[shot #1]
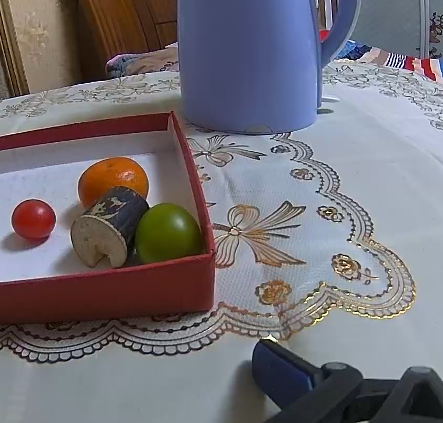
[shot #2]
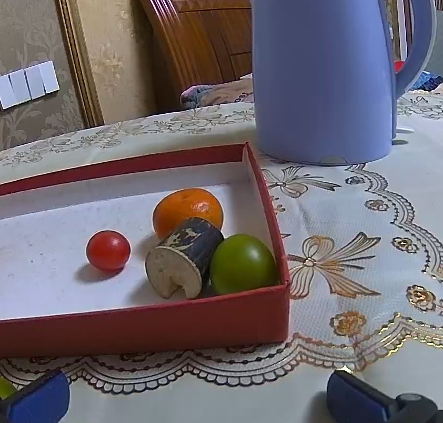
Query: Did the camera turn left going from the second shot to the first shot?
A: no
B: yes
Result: A: no
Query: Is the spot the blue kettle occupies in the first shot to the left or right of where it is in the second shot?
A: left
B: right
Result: A: left
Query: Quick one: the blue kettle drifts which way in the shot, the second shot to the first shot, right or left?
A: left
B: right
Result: A: left
